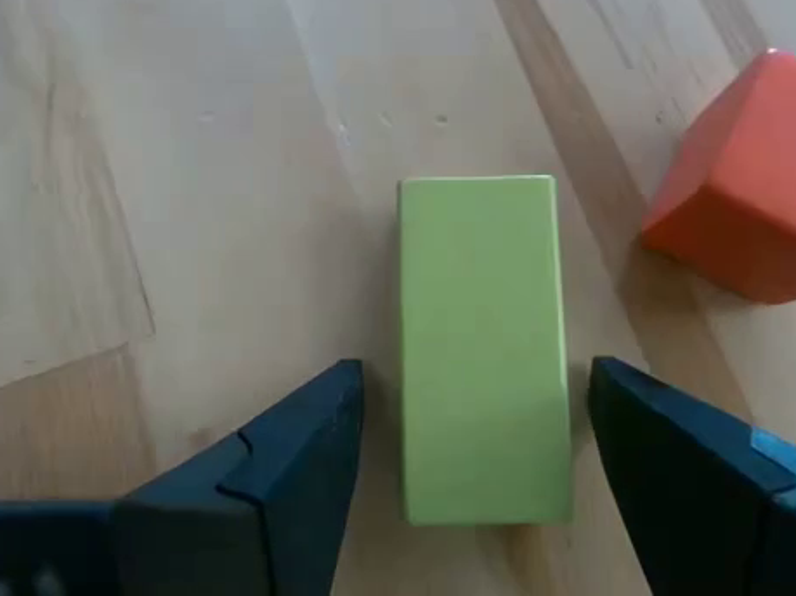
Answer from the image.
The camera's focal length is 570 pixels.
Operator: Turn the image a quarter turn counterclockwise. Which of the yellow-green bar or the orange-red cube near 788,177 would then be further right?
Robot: The yellow-green bar.
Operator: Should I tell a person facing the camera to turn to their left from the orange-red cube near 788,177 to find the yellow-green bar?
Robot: No.
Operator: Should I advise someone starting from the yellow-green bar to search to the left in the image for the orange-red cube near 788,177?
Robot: No.
